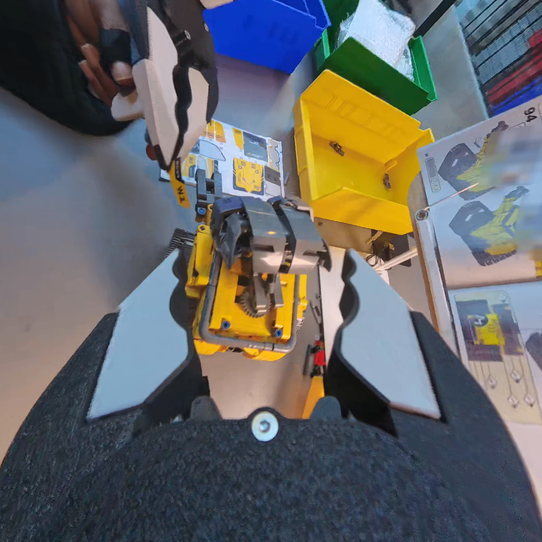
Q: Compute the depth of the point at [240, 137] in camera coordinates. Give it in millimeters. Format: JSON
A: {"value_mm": 390}
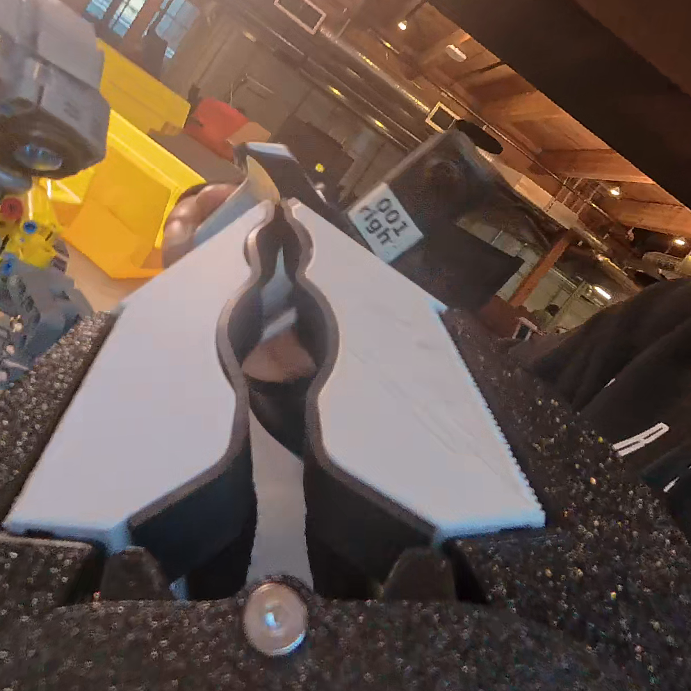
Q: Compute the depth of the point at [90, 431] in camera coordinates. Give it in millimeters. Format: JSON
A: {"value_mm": 74}
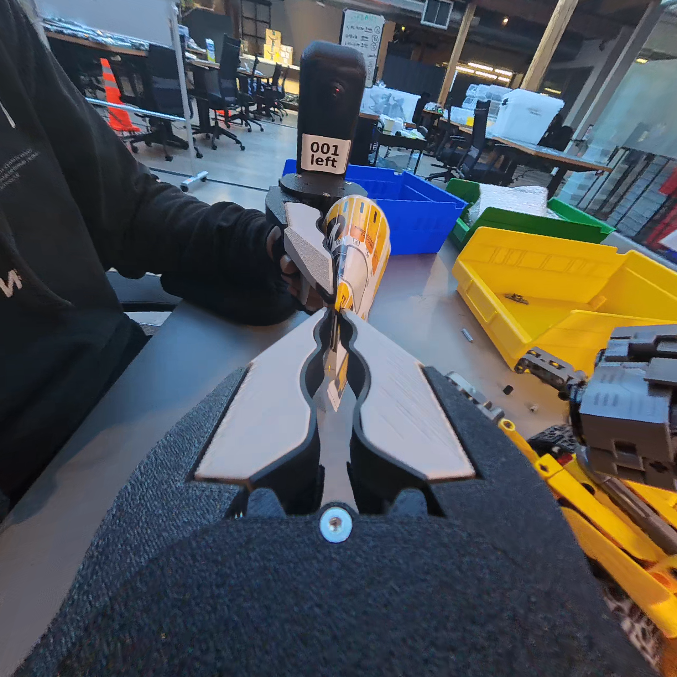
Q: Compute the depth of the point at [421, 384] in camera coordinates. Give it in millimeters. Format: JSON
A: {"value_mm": 88}
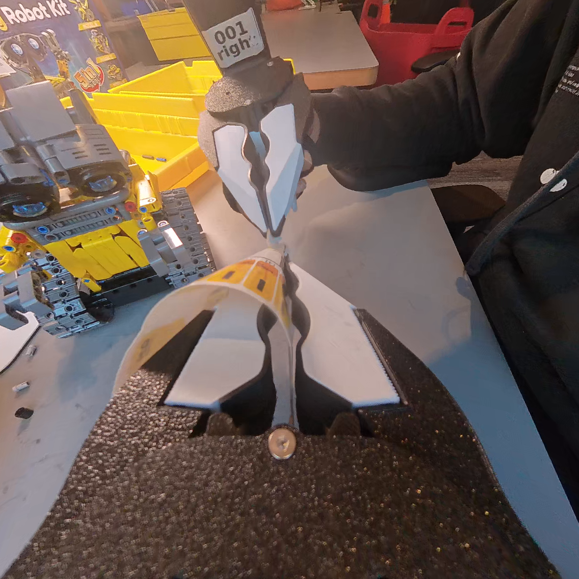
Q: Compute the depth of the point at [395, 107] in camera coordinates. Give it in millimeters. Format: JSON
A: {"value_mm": 276}
